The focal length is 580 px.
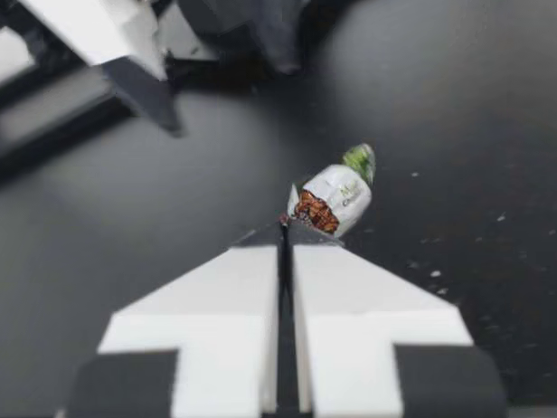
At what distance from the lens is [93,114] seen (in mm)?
621

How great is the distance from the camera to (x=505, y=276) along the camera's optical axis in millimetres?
316

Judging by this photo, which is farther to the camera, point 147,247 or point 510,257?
point 147,247

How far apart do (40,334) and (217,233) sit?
165 millimetres

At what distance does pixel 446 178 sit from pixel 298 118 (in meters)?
0.150

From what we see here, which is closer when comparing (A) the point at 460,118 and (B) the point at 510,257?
(B) the point at 510,257

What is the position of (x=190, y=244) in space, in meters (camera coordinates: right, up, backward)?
(-0.068, -0.027, -0.445)

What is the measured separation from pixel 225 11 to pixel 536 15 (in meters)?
0.282

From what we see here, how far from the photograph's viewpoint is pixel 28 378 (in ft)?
1.438

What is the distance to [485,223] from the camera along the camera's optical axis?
342 mm

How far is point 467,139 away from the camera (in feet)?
1.269

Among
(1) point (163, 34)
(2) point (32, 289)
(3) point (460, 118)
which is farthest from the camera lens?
(1) point (163, 34)

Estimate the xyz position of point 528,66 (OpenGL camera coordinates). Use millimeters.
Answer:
(177, 101, -403)

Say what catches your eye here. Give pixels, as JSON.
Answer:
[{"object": "brown twist", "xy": [313, 213]}]

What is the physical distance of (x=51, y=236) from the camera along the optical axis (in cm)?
53.4

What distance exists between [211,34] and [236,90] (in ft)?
0.263

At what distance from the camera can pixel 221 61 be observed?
22.06 inches

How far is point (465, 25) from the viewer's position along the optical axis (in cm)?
45.8
